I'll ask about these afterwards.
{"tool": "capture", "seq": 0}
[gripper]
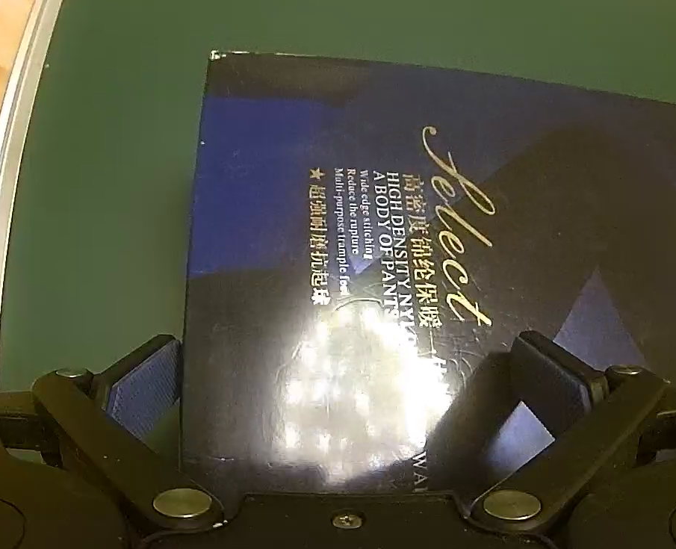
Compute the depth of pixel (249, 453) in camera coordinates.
~12.7cm.

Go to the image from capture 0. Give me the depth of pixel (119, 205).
~23.6cm.

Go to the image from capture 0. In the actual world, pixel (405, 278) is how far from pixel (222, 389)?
~5.6cm.

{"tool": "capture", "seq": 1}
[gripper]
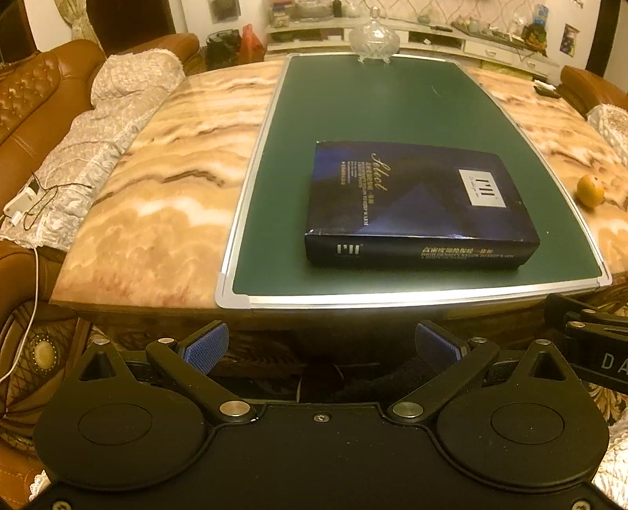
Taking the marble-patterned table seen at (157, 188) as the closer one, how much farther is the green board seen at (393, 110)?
~8.0cm.

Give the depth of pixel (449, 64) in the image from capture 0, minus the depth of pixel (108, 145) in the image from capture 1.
-50.2cm.

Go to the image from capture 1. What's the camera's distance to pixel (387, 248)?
~29.6cm.

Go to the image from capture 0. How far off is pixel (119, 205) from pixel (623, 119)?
~21.5cm.

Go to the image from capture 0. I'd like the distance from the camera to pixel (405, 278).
~15.1cm.

